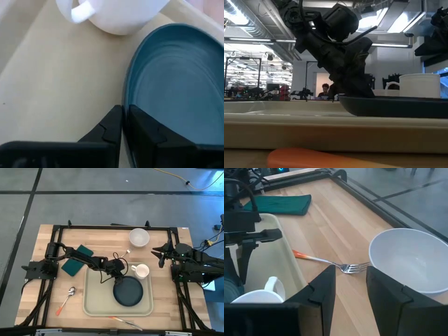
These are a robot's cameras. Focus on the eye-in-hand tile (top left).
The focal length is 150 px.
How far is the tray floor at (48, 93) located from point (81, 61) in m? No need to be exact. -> Estimated: 0.04 m.
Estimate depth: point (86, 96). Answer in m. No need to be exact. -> 0.13 m from the camera.
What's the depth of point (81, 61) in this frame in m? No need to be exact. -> Around 0.14 m.
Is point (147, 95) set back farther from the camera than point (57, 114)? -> Yes.
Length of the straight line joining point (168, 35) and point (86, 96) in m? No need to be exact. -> 0.10 m
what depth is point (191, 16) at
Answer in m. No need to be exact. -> Around 0.22 m.
